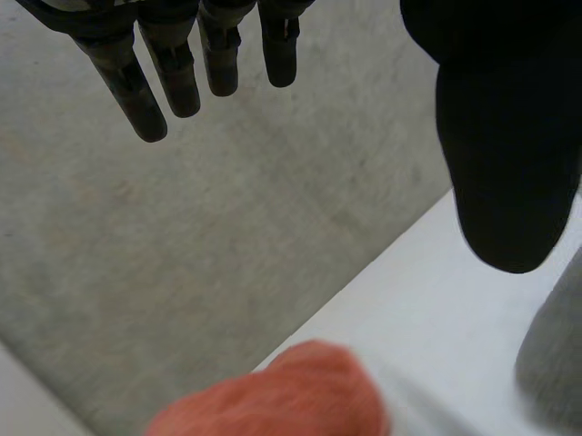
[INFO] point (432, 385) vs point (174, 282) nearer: point (432, 385)
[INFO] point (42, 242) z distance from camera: 615 mm
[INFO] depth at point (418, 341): 396 mm
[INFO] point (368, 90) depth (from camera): 727 mm
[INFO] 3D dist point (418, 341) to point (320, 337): 218 mm
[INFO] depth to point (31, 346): 611 mm
